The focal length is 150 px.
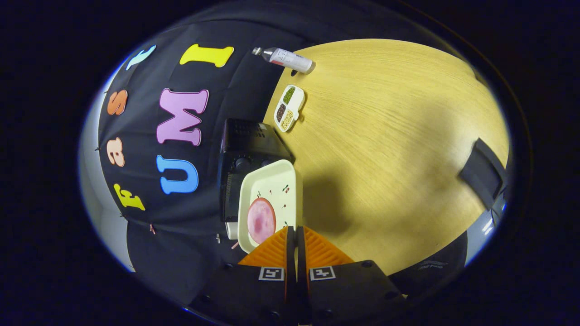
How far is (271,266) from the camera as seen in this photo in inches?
2.95

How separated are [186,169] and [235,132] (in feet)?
2.18

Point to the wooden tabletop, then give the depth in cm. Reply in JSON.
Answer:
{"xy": [389, 149], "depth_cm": 18.6}

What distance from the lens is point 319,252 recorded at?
3.60 inches

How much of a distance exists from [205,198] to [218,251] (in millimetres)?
476

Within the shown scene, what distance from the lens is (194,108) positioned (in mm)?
599

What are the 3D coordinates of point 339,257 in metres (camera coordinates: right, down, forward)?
(0.031, 0.071, 0.083)

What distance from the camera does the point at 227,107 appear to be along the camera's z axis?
676 mm

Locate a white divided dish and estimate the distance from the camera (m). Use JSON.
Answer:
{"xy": [296, 97], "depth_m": 0.398}

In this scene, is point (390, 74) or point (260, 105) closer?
point (390, 74)

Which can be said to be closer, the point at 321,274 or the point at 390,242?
the point at 321,274

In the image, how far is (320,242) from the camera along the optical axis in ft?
0.35

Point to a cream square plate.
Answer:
(276,181)

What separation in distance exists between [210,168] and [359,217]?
89.6 centimetres

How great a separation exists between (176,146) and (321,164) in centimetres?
83.9

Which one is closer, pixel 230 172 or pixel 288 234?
pixel 288 234

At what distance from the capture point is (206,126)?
2.253 feet

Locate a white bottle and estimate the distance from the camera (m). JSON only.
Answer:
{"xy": [285, 57], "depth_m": 0.296}

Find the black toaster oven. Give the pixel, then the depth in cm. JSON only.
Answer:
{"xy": [247, 149], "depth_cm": 32.9}

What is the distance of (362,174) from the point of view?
0.23m

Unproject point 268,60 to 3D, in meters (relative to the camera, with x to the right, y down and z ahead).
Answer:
(-0.073, -0.347, 0.303)

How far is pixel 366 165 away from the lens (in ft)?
0.73
